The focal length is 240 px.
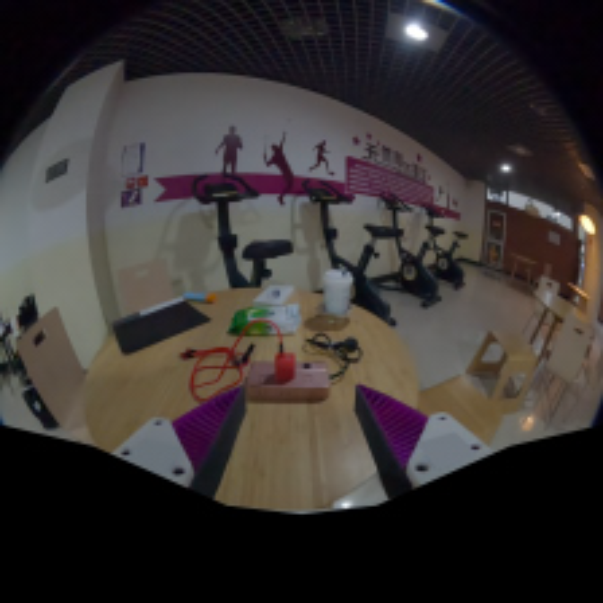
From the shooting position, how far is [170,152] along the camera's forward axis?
151.0 cm

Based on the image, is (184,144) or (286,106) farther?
(286,106)

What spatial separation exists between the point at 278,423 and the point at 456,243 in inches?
177.25

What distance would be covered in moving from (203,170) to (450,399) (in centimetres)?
241.2

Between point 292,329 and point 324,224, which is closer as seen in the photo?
point 292,329

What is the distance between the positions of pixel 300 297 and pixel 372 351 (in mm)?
411

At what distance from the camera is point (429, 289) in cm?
291.6

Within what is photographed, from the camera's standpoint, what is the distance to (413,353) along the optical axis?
1.898m

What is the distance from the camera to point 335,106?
219.7 centimetres

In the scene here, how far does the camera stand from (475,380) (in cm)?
143.1

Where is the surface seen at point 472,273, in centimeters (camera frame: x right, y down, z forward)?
(435.7, -69.9, 481.7)

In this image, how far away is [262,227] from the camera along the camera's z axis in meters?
2.327

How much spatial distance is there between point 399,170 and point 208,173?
3.044 metres

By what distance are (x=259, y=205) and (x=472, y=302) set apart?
337.8 centimetres

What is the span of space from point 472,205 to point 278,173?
656.9 centimetres

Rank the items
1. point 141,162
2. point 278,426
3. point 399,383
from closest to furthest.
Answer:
point 278,426 < point 399,383 < point 141,162

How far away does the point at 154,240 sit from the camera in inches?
68.76

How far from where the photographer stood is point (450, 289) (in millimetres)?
3570

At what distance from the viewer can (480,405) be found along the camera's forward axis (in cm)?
70.0

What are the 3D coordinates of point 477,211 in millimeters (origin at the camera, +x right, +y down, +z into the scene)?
(5420, -2749, 5297)

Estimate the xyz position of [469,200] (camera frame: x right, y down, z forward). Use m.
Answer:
(5.207, -3.102, 5.378)

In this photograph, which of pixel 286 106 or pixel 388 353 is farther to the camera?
pixel 286 106

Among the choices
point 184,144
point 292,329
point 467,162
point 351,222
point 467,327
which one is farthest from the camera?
point 467,162
